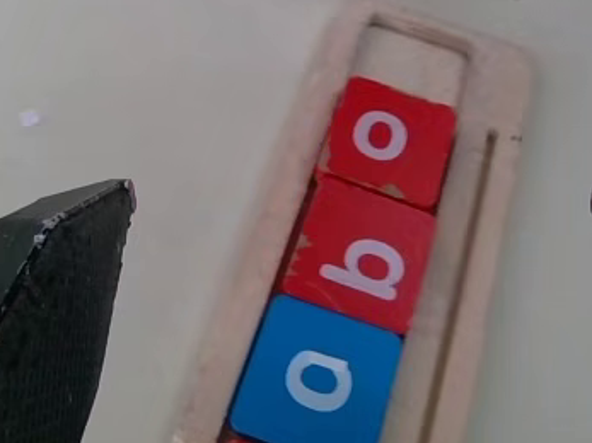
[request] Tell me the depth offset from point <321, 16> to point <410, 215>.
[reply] -3.4 centimeters
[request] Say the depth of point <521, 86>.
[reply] 19.1 centimeters
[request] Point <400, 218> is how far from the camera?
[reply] 16.3 centimeters
